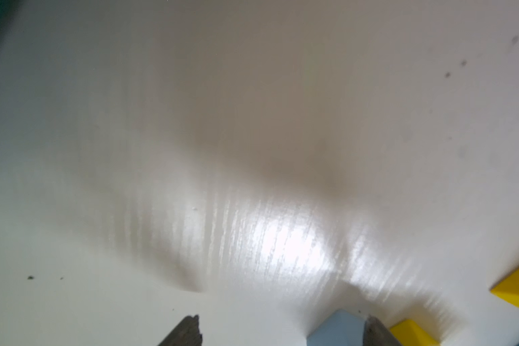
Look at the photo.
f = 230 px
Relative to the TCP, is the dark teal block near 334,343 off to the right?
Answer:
Yes.
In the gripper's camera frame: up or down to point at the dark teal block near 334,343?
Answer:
Down.
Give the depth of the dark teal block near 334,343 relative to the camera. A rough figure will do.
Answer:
~0.11 m.
